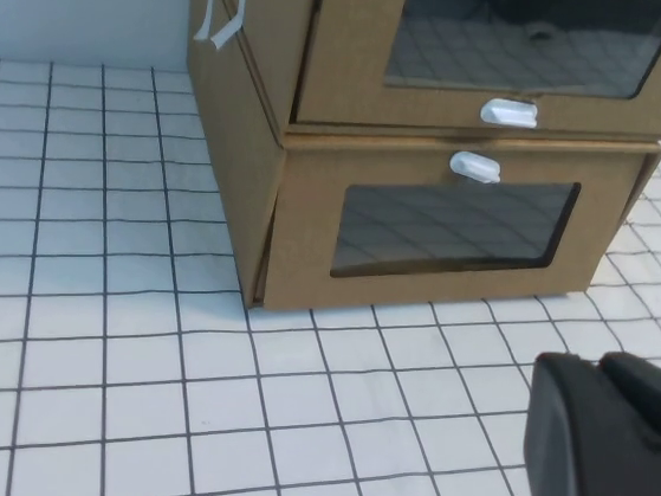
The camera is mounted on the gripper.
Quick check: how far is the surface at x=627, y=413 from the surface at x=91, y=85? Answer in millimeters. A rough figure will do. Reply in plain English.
The distance from the surface at x=627, y=413 to the surface at x=91, y=85 is 671 millimeters.
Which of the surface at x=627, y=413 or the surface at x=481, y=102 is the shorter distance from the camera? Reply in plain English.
Out of the surface at x=627, y=413 and the surface at x=481, y=102, closest to the camera is the surface at x=627, y=413.
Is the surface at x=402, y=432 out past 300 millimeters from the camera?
yep
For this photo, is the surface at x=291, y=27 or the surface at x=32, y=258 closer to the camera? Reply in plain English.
Between the surface at x=291, y=27 and the surface at x=32, y=258, the one closer to the camera is the surface at x=291, y=27.
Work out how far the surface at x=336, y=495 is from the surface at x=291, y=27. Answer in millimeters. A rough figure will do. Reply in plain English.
The distance separating the surface at x=336, y=495 and the surface at x=291, y=27 is roughly 264 millimeters.
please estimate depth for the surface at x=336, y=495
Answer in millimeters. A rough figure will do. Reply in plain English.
From the viewpoint of this photo, the surface at x=336, y=495 is 412 millimeters away.
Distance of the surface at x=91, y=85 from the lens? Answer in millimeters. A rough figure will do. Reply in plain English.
The distance from the camera to the surface at x=91, y=85 is 686 millimeters.
